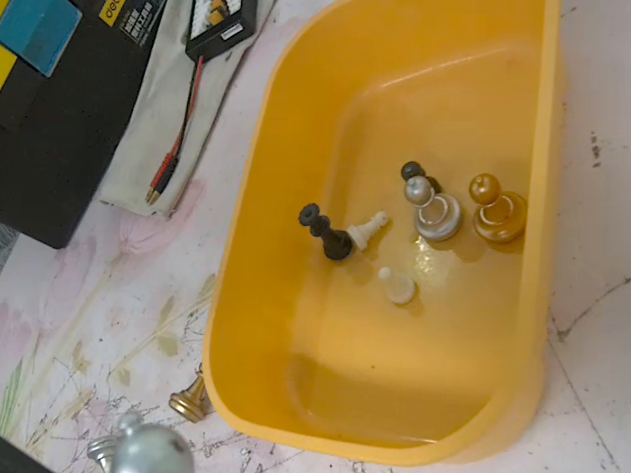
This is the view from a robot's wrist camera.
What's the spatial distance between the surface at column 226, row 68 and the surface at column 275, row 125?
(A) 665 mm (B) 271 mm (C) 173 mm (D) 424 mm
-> (C)
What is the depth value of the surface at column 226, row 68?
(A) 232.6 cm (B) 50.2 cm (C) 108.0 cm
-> (B)
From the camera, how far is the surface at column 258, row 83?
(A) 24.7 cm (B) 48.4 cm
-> (B)
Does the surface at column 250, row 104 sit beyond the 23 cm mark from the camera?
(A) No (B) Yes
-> (B)
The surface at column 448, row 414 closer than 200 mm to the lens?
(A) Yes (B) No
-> (B)
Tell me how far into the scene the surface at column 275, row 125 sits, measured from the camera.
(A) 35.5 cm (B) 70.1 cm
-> (A)
